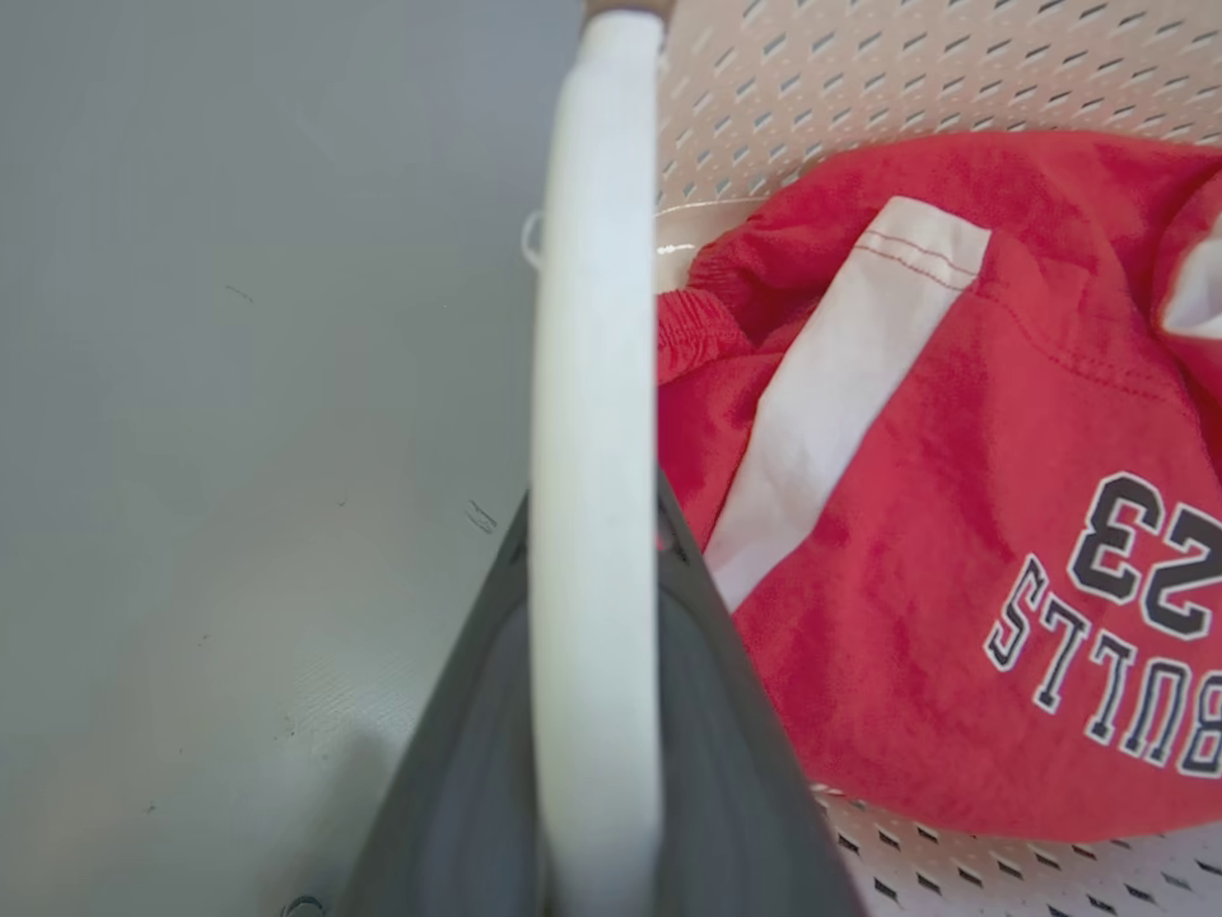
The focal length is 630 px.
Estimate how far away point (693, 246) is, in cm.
17.8
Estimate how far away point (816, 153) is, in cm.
16.5
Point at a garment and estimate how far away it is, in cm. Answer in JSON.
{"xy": [1029, 418], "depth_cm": 13.6}
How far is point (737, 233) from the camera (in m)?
0.168
